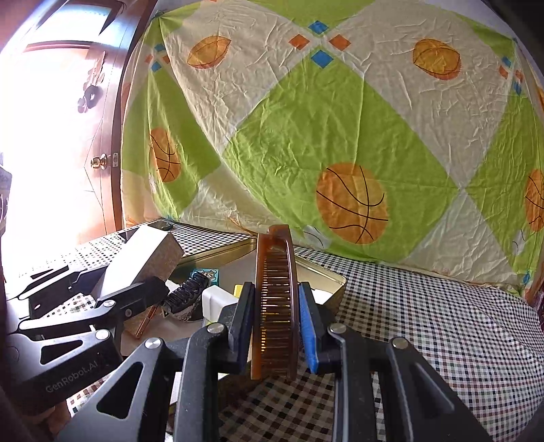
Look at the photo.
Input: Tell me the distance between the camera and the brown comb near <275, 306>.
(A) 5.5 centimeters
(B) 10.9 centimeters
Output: B
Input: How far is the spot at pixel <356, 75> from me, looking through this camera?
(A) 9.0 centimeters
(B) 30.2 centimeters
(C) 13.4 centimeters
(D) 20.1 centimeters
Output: B
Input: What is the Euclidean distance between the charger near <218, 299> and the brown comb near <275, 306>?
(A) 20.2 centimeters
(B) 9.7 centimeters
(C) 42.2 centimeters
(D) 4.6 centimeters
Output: B
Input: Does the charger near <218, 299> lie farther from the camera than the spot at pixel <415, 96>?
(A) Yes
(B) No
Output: B
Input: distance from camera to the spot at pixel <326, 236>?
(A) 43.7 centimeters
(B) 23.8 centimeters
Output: A
